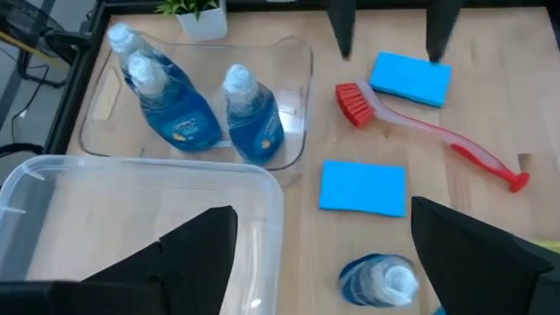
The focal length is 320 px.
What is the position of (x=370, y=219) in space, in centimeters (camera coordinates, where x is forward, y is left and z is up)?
(39.1, -11.3, -7.8)

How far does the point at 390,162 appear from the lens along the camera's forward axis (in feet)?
1.361

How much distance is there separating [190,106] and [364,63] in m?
0.270

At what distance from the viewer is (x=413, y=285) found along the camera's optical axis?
0.214 meters

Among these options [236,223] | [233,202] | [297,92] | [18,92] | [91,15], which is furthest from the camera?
[18,92]

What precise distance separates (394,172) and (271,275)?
0.224m

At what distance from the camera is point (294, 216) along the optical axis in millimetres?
403

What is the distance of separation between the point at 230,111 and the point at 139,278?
26.6 centimetres

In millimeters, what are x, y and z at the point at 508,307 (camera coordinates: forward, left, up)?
(63, -47, -31)

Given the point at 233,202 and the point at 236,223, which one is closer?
the point at 236,223

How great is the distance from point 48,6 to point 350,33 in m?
2.288

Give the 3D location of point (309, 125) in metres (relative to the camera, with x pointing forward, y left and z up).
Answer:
(0.448, -0.043, 0.046)

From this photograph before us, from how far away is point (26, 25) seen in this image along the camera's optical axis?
3.985 ft

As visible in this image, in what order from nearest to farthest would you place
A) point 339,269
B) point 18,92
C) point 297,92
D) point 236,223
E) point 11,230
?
point 236,223 < point 11,230 < point 339,269 < point 297,92 < point 18,92

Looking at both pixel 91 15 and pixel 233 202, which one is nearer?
pixel 233 202

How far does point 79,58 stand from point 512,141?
2.149 ft

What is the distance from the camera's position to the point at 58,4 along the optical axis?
5.972 ft

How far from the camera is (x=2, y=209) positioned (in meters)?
0.286

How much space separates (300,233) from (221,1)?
0.343m

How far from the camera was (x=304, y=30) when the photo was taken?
0.510 meters

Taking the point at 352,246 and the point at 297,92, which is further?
the point at 297,92

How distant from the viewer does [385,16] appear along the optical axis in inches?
19.85

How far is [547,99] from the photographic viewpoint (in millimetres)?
422
